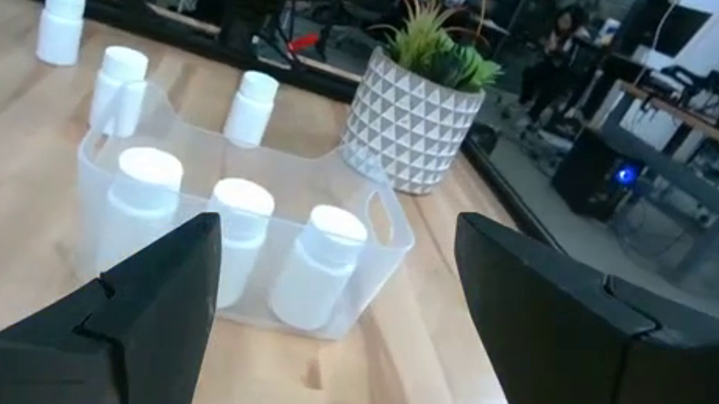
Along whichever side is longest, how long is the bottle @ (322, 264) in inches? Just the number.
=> 3.1
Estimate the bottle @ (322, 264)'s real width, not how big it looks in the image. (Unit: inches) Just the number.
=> 1.5
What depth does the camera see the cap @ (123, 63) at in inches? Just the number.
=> 16.5
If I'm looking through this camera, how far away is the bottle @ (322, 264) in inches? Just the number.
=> 11.4
